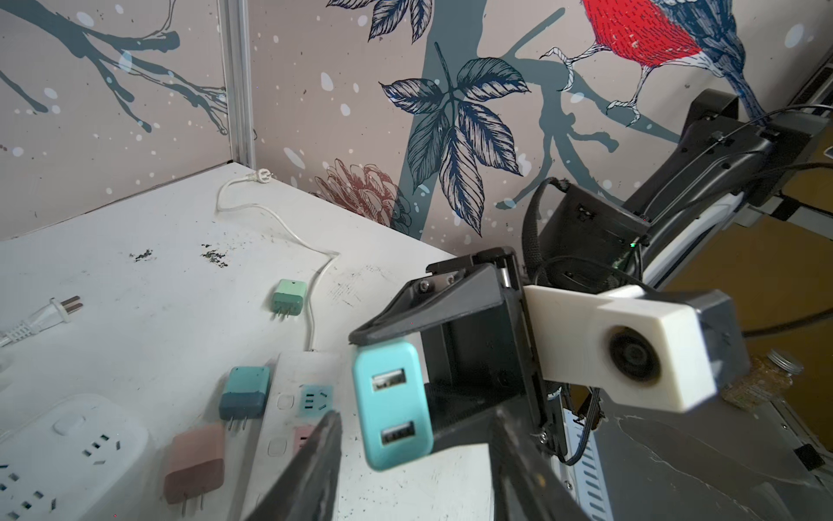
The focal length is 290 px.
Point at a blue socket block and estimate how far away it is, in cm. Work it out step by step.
Position in the image: (395, 418)
Edge pixels: (358, 410), (426, 398)
Apparent size = √((426 - 358)² + (410 - 398)²) = 69 px
Real size ≈ 2.5 cm
Distance = focal length × real size / apparent size = 290 × 2.5 / 69 = 10.5 cm
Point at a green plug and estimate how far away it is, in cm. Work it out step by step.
Position in the image: (287, 299)
Edge pixels: (285, 314), (291, 280)
Apparent size = √((291 - 285)² + (314 - 280)²) = 35 px
Real size ≈ 4.9 cm
Distance = focal length × real size / apparent size = 290 × 4.9 / 35 = 40.6 cm
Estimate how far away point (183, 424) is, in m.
0.299
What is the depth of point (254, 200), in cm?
62.8
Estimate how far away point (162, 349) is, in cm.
34.8
